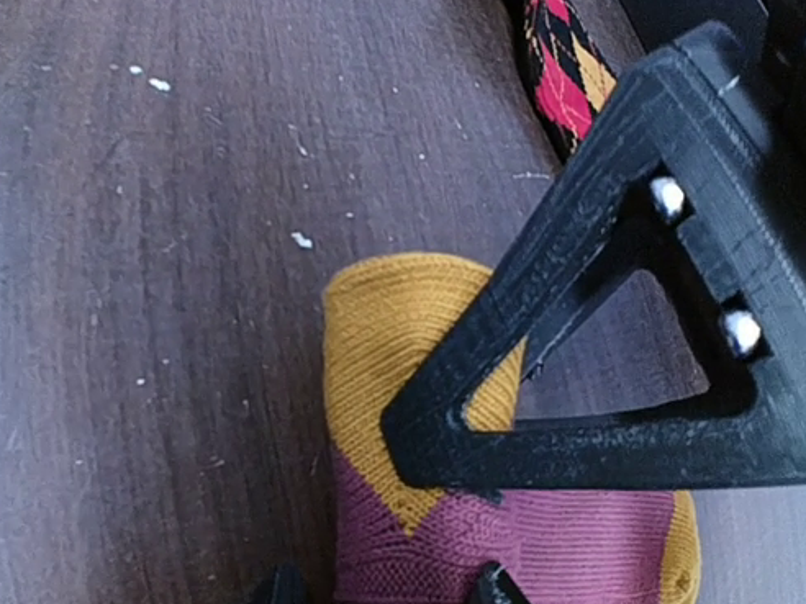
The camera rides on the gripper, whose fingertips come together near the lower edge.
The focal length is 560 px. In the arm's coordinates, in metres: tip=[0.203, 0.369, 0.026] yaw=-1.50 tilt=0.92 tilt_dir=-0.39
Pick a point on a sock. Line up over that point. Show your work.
Sock: pixel (603, 560)
Spot straight below the gripper: (385, 588)
Gap right in the picture: about 0.076 m
Gap up in the picture: about -0.004 m
Picture right, in the arm's axes = (cos(yaw), sin(yaw)) = (cos(-1.50), sin(-1.50)) = (0.071, -0.997)
Picture up, in the arm's axes = (-sin(yaw), cos(yaw)) = (0.997, 0.071)
Move = gap right * picture right + gap up * picture up = 0.076 * (0.071, -0.997) + (-0.004) * (0.997, 0.071) = (0.001, -0.076) m
New position = tip + move = (0.203, 0.369) + (0.001, -0.076) = (0.204, 0.293) m
Length of the move = sqrt(0.001^2 + (-0.076)^2) = 0.076 m
Already lined up (within 0.02 m)? 0.076 >= 0.02, so no
